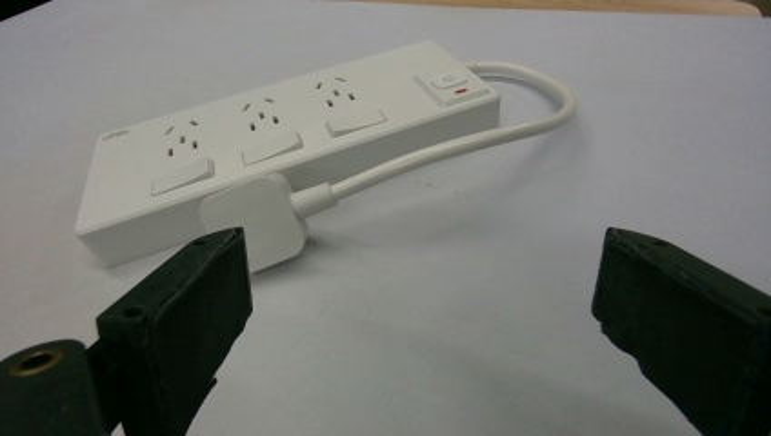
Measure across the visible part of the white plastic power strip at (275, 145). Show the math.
True size ≈ 20.8 cm
Edges: (80, 208), (482, 80)
Size in pixels = √((482 - 80)² + (208 - 80)²) = 422 px
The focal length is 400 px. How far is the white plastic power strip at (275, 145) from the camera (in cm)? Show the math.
Depth = focal length · true size / size in pixels = 400 · 20.8 / 422 = 19.7 cm
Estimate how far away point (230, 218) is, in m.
0.158
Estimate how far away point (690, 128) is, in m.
0.206
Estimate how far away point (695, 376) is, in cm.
6.9
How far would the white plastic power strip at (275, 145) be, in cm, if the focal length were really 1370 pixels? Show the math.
Depth = focal length · true size / size in pixels = 1370 · 20.8 / 422 = 67.5 cm
